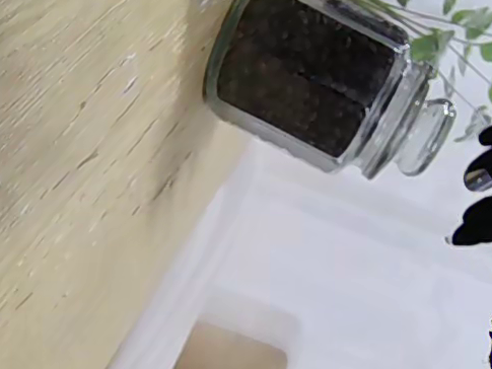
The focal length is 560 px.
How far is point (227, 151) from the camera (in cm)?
63.9
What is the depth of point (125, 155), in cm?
32.4
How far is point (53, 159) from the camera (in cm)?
23.9
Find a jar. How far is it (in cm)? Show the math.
Location: (317, 83)
Edge pixels: (295, 155), (369, 14)
Span in the image = sqrt((369 - 295)**2 + (155 - 14)**2) = 159 px
Actual span ~ 10.4 cm
Distance = focal length * actual span / span in the image = 560 * 10.4 / 159 = 36.6 cm
